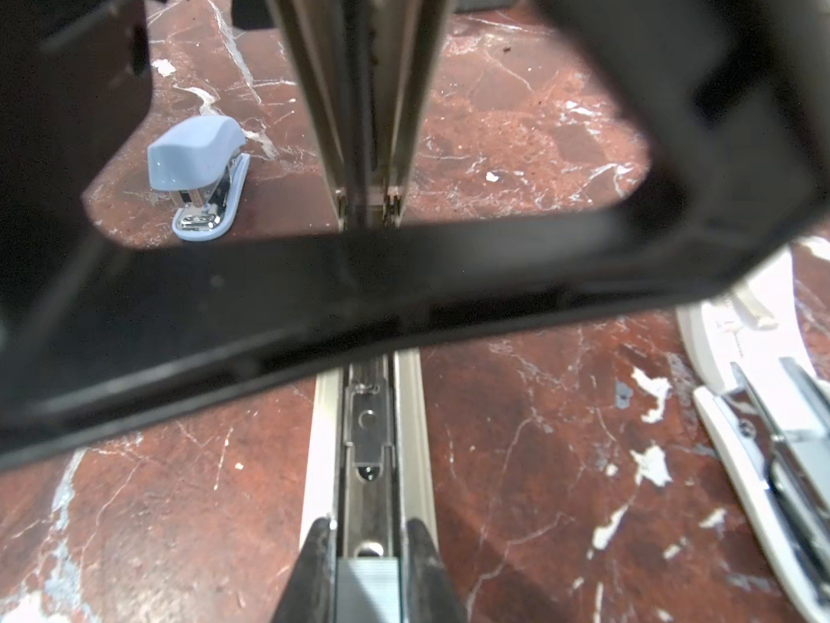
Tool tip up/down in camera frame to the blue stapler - up
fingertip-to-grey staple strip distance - 1.3 cm
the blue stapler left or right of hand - left
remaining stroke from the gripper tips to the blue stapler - 10.8 cm
